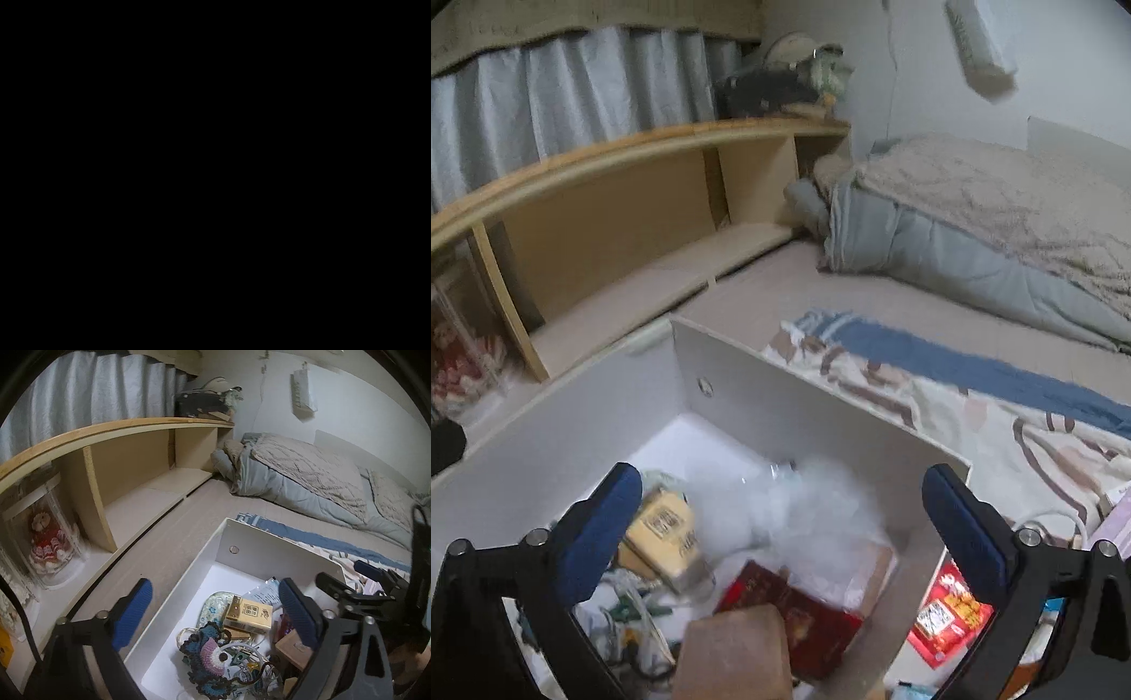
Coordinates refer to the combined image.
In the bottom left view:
**Question:** What distance is there between the box at pixel (269,548) and pixel (202,643)? Round it. Say it as you would aloud.
**Answer:** Twenty-one centimetres

**Question:** Which is nearer to us in this shot, the box at pixel (269,548) or pixel (236,453)?
**Answer:** The box at pixel (269,548)

**Question:** Distance from camera to pixel (308,407) minus distance to pixel (202,643): what is it? Round it. Say it as you would aloud.
**Answer:** Forty-four centimetres

**Question:** Quick one: depth of pixel (246,654)? Round it. Say it as you would aloud.
**Answer:** Twenty-one centimetres

**Question:** Estimate how far from the lens pixel (331,639) is. Round it. Say it as you would aloud.
**Answer:** Five centimetres

**Question:** What's the depth to pixel (223,490)? Round it. Say it as you would aloud.
**Answer:** Seventy-three centimetres

